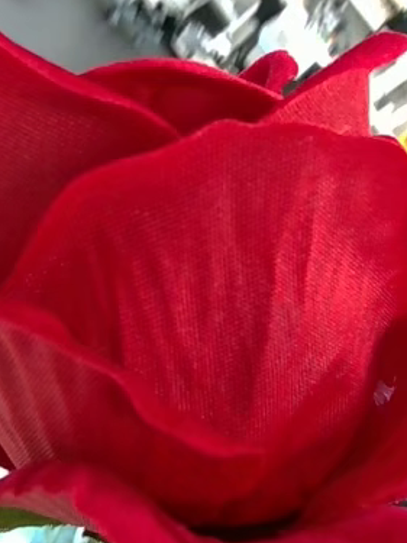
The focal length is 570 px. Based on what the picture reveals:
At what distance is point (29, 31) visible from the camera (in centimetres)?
327.0

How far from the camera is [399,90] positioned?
17.318 ft

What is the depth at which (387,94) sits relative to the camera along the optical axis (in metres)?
5.310

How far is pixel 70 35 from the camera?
3846 millimetres
